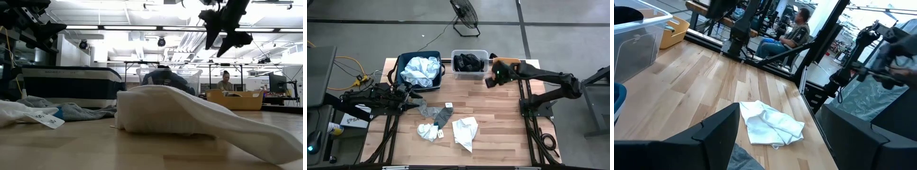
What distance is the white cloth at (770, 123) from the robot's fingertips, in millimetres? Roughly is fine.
325mm
